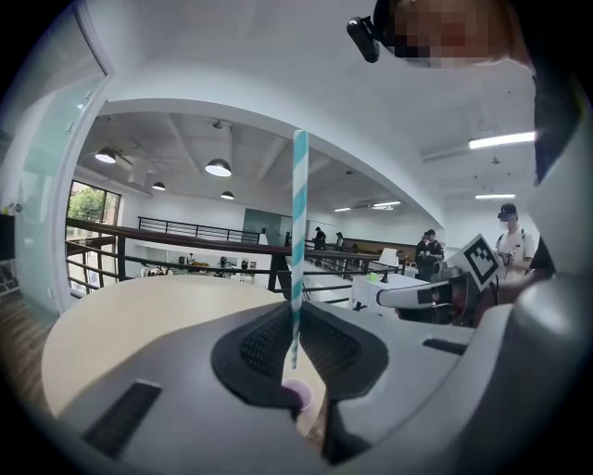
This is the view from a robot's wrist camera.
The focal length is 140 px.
Please tell me the depth of pixel (397, 295) as seen from the camera. I'd say 0.16 m.
am i right that pixel (243, 202) is further from camera than pixel (238, 143)
Write 1 for yes and 0 for no. 1
What's the depth to pixel (413, 275)? Somewhere near 2.13 m.
Verify: pixel (345, 141) has smaller depth from the camera than pixel (390, 132). Write 1 for yes and 0 for no. 1
What's the z-distance of pixel (353, 117) from the camera? 1.53 m or so.
